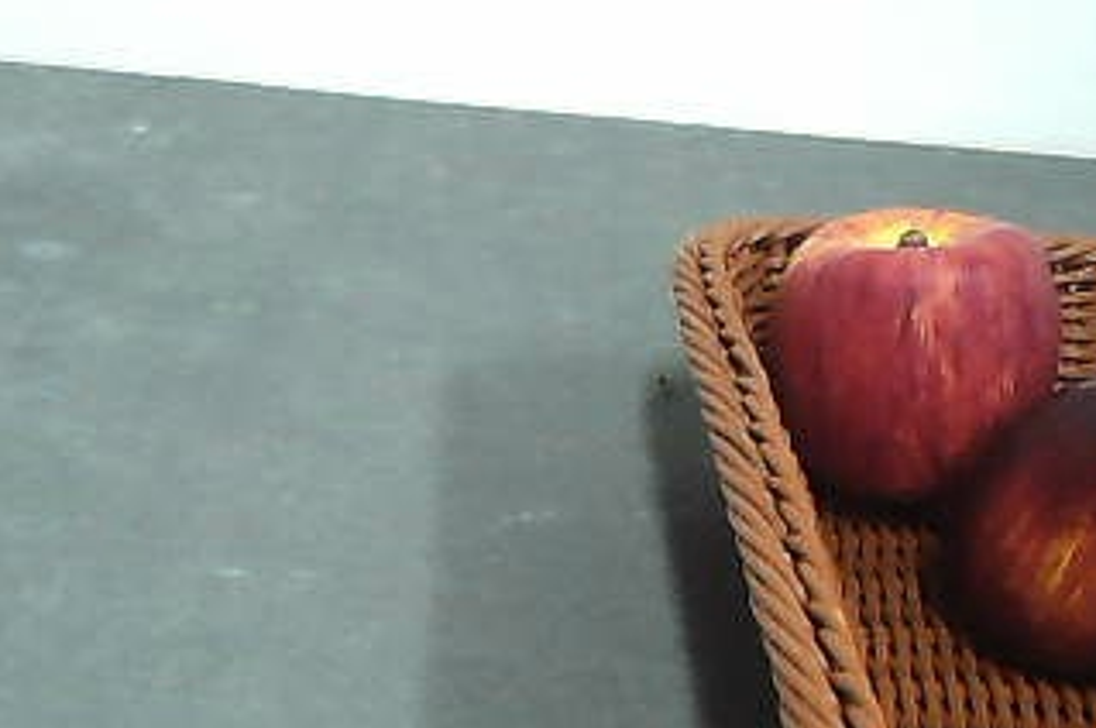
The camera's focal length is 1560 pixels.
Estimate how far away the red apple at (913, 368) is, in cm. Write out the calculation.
Real size: about 7.1 cm
Edge pixels: (913, 211), (913, 499)
Size in pixels = 499 - 211 = 288 px
Depth = focal length * real size / size in pixels = 1560 * 7.1 / 288 = 38.5 cm
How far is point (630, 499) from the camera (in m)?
0.418
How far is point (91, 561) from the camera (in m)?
0.372
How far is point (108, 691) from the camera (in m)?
0.330
